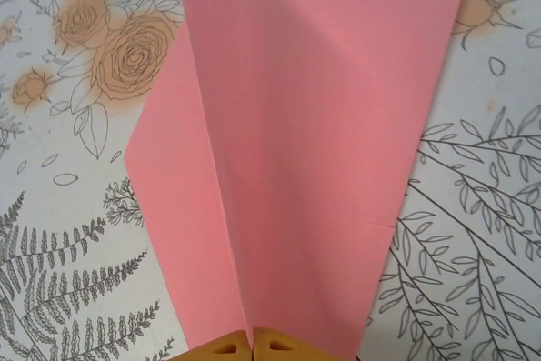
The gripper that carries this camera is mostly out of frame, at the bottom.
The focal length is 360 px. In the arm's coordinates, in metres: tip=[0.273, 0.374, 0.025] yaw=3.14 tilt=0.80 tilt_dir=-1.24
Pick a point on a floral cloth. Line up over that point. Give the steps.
Floral cloth: at (66, 313)
Going straight down, the gripper lands at: (264, 346)
Gap right in the image ≈ -0.073 m
Gap up in the image ≈ 0.010 m
Image right, in the arm's axes = (cos(yaw), sin(yaw)) = (cos(3.14), sin(3.14)) = (-1.000, 0.002)
Image up, in the arm's axes = (-sin(yaw), cos(yaw)) = (-0.002, -1.000)
Move = gap right * image right + gap up * image up = -0.073 * (-1.000, 0.002) + 0.010 * (-0.002, -1.000) = (0.073, -0.010) m
Goal = tip + move = (0.273, 0.374) + (0.073, -0.010) = (0.346, 0.364) m
Distance to move = sqrt(0.073^2 + (-0.010)^2) = 0.074 m
Already lined up (within 0.02 m)? 0.074 >= 0.02, so no
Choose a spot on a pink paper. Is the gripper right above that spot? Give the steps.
Pink paper: at (271, 152)
Going straight down, the gripper lands at: (264, 346)
Gap right in the image ≈ 0.005 m
Gap up in the image ≈ 0.058 m
Image right, in the arm's axes = (cos(yaw), sin(yaw)) = (cos(3.14), sin(3.14)) = (-1.000, 0.002)
Image up, in the arm's axes = (-sin(yaw), cos(yaw)) = (-0.002, -1.000)
Move = gap right * image right + gap up * image up = 0.005 * (-1.000, 0.002) + 0.058 * (-0.002, -1.000) = (-0.005, -0.058) m
Goal = tip + move = (0.273, 0.374) + (-0.005, -0.058) = (0.268, 0.316) m
Distance to move = sqrt((-0.005)^2 + (-0.058)^2) = 0.058 m
Lined up (within 0.02 m)? 0.058 >= 0.02, so no
